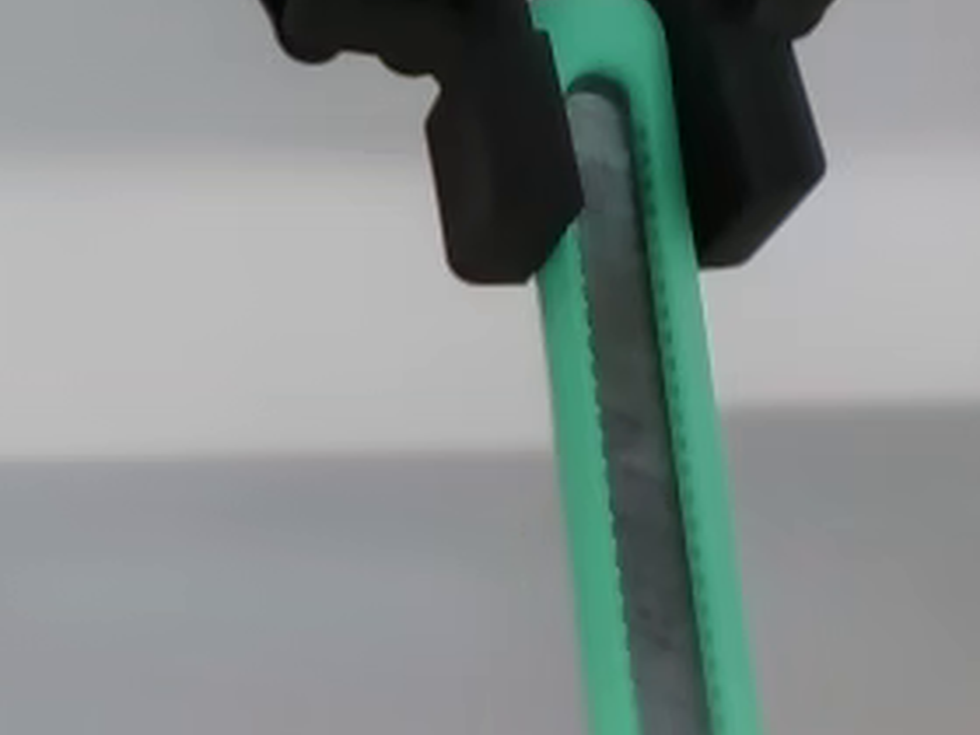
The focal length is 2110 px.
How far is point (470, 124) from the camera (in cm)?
19.7
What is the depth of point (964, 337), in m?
0.37
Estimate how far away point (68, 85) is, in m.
0.41
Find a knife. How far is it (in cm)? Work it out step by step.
Position in the image: (638, 519)
Opposite edges: (564, 525), (731, 505)
Size in pixels = sqrt((731 - 564)^2 + (525 - 505)^2) = 168 px
True size ≈ 1.5 cm
Distance = focal length * true size / size in pixels = 2110 * 1.5 / 168 = 18.8 cm
